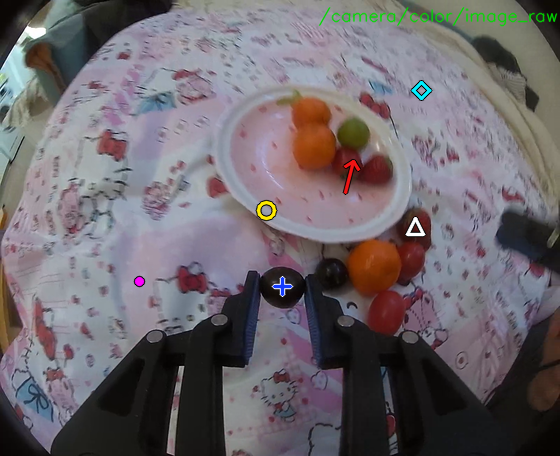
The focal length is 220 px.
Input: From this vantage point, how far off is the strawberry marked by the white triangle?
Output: ~6.5 inches
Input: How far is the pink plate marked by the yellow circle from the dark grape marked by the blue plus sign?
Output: ~2.7 inches
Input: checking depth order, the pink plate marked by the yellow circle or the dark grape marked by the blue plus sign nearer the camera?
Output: the dark grape
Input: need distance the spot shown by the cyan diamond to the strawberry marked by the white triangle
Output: ~12.3 inches
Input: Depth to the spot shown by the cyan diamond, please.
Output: ~11.1 inches
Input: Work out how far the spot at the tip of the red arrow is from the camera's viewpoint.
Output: ~7.4 inches
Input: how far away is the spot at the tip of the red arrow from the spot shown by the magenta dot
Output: ~8.2 inches
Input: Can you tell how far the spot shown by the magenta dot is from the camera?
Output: ~5.1 inches
